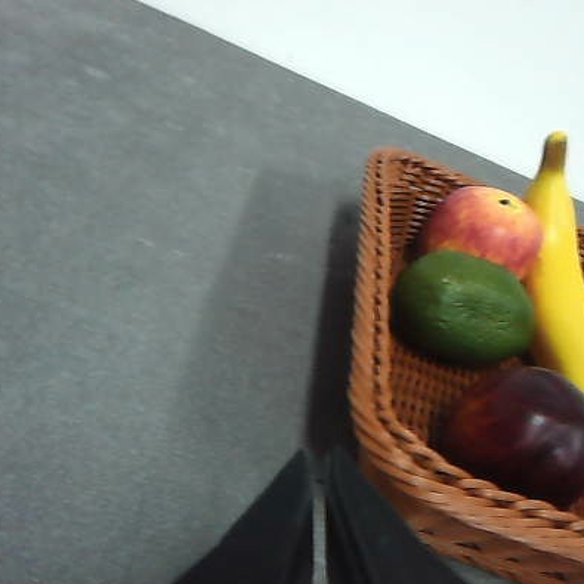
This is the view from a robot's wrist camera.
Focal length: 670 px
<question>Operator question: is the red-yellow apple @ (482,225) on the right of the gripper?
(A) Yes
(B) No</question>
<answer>(A)</answer>
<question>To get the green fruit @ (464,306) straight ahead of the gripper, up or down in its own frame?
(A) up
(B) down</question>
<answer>(B)</answer>
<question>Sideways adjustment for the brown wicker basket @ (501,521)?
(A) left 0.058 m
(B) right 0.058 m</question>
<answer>(B)</answer>
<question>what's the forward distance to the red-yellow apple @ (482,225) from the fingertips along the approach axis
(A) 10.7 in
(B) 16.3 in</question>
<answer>(A)</answer>
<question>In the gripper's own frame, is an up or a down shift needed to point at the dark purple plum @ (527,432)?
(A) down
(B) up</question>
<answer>(A)</answer>
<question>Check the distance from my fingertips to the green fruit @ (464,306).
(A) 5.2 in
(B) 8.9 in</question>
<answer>(B)</answer>
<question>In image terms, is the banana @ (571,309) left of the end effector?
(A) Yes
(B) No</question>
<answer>(B)</answer>
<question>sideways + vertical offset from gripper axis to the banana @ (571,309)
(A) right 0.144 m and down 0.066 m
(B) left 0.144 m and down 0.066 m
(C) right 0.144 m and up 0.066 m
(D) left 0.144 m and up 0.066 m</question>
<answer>(A)</answer>
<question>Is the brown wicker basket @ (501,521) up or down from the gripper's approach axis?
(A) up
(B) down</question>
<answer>(B)</answer>
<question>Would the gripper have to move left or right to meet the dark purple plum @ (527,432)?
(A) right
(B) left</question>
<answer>(A)</answer>
